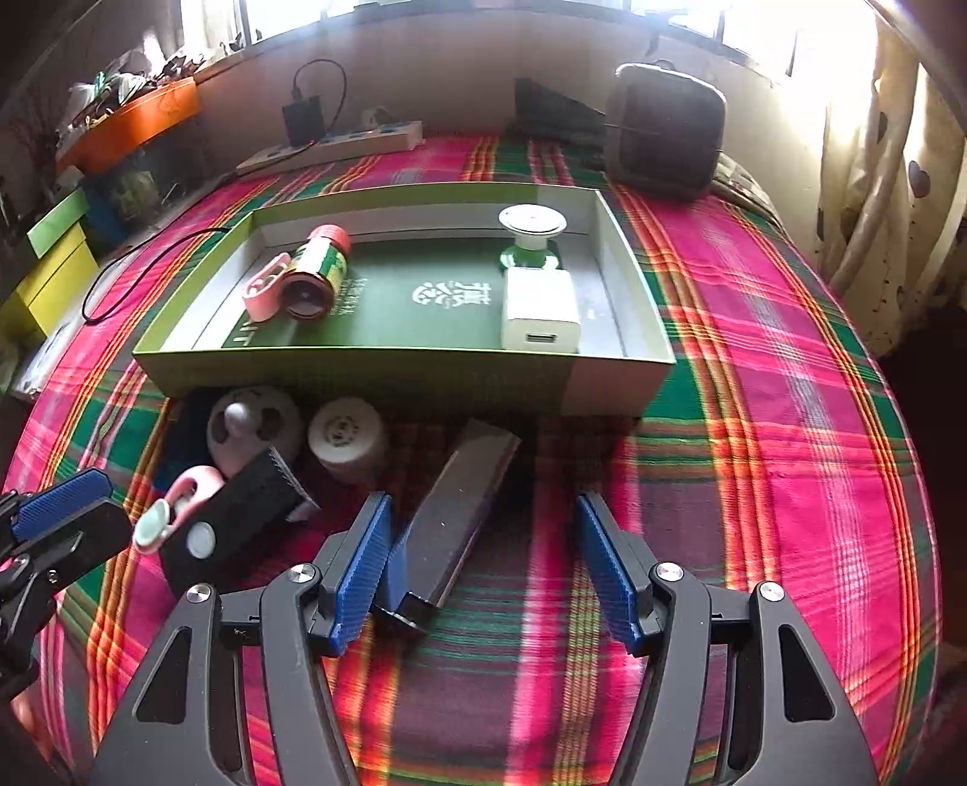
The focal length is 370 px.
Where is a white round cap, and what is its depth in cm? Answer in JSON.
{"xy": [348, 439], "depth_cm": 11.9}
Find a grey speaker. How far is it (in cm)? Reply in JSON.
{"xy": [665, 127], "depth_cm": 23.7}
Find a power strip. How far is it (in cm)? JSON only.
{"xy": [339, 142], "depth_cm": 34.6}
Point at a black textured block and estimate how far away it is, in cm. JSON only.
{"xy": [236, 526], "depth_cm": 9.5}
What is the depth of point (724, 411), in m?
0.14
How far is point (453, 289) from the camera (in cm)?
19.0
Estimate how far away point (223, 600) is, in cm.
6.4
